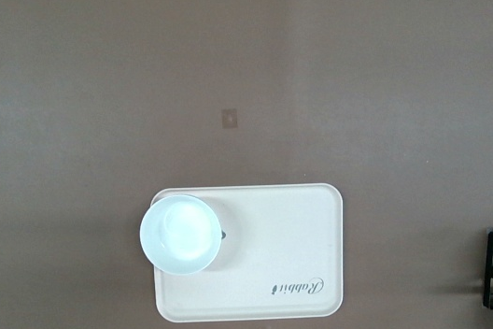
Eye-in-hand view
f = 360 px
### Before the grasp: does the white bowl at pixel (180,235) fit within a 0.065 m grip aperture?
No

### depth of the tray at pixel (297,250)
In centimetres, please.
59.3

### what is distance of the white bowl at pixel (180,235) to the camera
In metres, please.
0.571

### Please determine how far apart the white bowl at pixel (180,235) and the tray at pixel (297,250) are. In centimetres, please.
19.0

